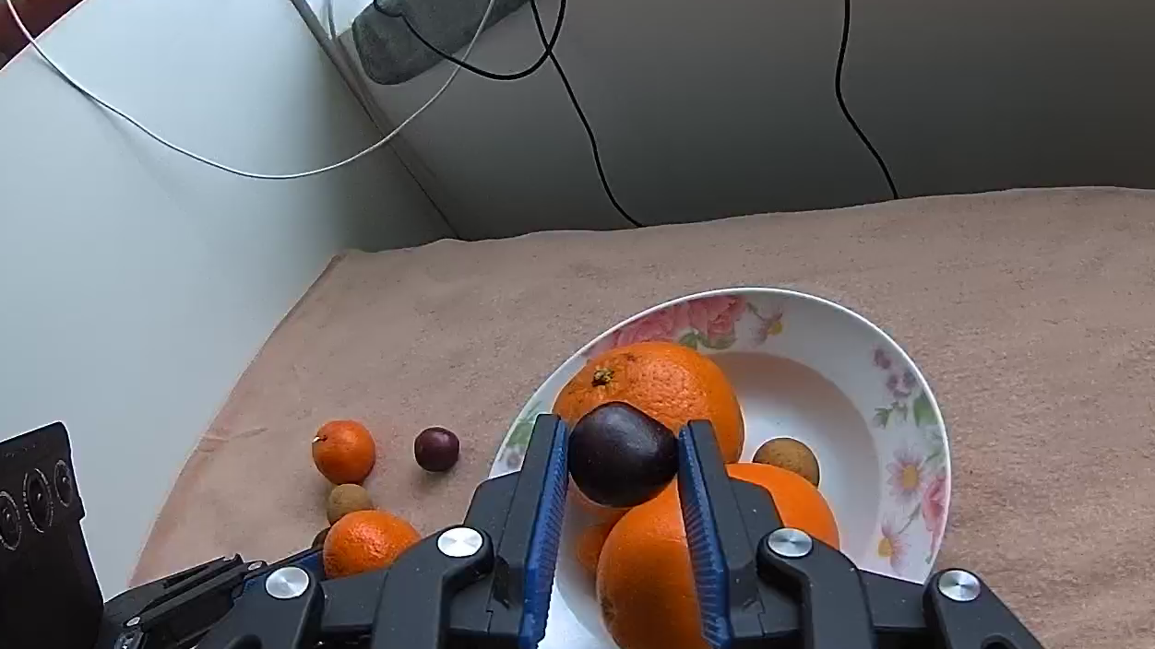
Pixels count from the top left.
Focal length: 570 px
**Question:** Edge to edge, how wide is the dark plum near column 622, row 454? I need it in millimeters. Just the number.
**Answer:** 24

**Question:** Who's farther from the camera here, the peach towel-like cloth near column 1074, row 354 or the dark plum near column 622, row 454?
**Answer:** peach towel-like cloth

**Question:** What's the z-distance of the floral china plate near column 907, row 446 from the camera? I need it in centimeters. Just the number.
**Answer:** 17.0

